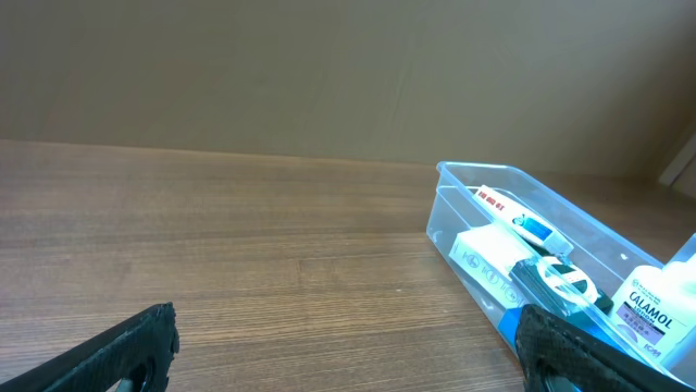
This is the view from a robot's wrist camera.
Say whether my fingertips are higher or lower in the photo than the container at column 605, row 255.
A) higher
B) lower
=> B
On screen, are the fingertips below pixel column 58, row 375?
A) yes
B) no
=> B
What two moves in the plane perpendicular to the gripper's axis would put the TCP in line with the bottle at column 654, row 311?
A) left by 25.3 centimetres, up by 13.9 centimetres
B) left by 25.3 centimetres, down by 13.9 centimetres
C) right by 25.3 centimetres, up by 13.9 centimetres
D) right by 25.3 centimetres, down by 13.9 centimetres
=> D
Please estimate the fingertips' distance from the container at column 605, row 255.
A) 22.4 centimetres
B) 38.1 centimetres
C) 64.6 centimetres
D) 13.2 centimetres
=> B
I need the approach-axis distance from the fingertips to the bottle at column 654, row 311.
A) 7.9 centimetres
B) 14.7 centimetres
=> B
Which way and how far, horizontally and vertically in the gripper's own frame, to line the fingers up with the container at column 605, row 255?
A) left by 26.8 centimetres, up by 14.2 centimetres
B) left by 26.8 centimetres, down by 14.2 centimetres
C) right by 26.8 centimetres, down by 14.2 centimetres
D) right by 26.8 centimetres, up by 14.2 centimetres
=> C
